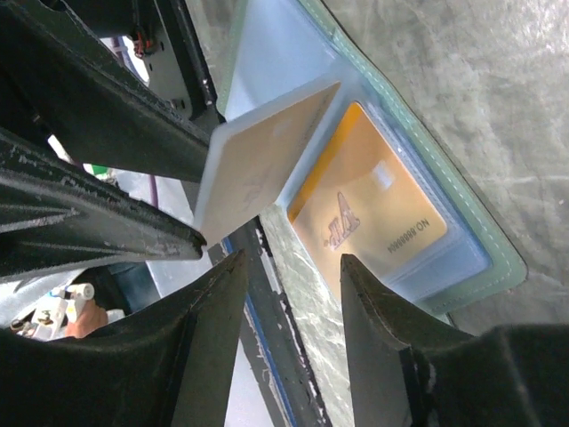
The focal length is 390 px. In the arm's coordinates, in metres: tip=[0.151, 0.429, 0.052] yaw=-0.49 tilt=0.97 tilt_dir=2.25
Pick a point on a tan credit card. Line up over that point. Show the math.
Tan credit card: at (361, 213)
Spot straight below the gripper: (345, 235)
Offset right in the image ≈ 0.008 m
Offset up in the image ≈ 0.015 m
Image right, in the arm's axes = (cos(yaw), sin(yaw)) = (cos(-0.49), sin(-0.49)) = (0.882, -0.471)
Image up, in the arm's axes = (-sin(yaw), cos(yaw)) = (0.471, 0.882)
Move = offset right × image right + offset up × image up = 0.008 × (0.882, -0.471) + 0.015 × (0.471, 0.882) = (0.014, 0.009) m
New position = tip + move = (0.151, 0.429) + (0.014, 0.009) = (0.165, 0.438) m
Length of the move = √(0.014² + 0.009²) = 0.017 m
Lined up before the move (within 0.02 m)? 0.017 < 0.02, so yes
